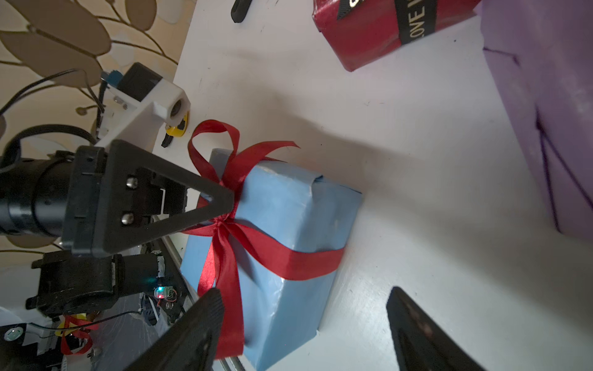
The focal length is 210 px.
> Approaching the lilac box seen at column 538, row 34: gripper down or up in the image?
Up.
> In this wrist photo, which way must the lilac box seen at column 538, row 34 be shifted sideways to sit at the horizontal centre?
Left.
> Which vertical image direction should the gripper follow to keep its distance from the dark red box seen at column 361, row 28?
Down.
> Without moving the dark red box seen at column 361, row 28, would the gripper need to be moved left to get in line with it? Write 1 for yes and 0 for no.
0
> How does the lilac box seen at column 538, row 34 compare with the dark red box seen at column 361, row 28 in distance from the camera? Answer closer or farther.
Closer.
